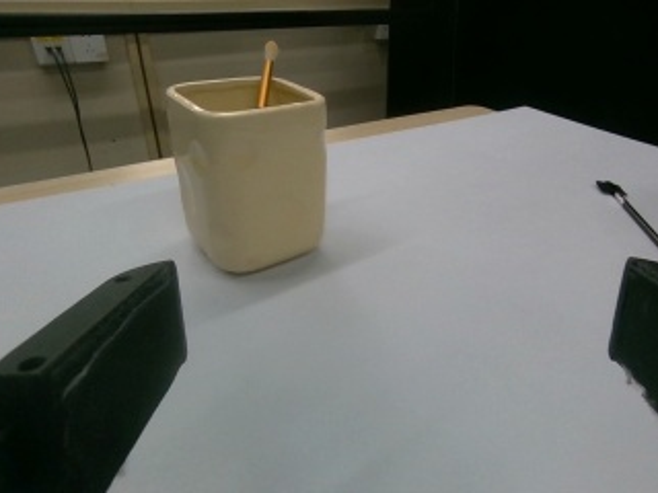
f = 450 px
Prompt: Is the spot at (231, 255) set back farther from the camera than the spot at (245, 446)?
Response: Yes.

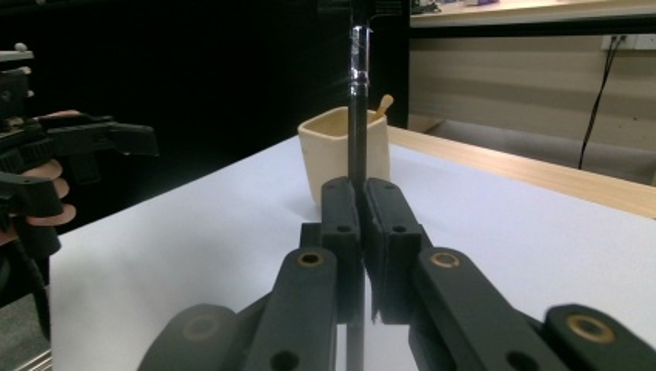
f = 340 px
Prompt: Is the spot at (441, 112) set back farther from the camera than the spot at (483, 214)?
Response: Yes.

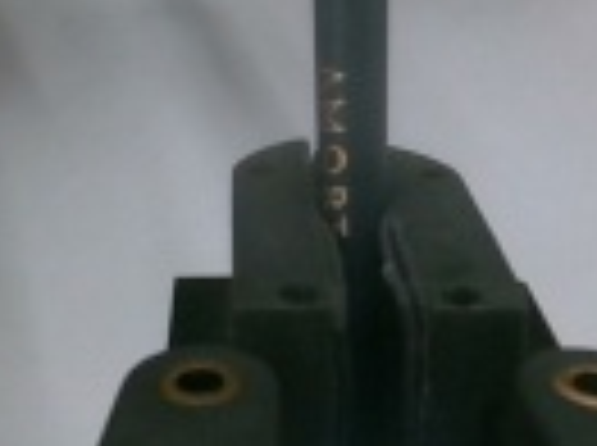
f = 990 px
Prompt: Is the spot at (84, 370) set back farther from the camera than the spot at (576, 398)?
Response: Yes.

